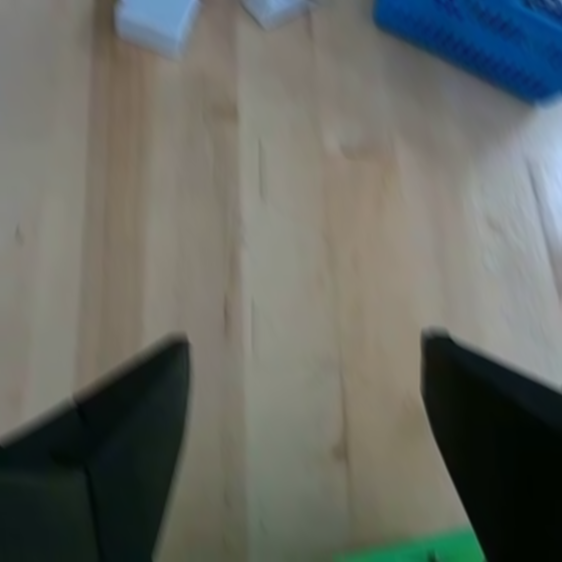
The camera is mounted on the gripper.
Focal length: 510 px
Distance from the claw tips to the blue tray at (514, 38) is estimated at 0.27 m.
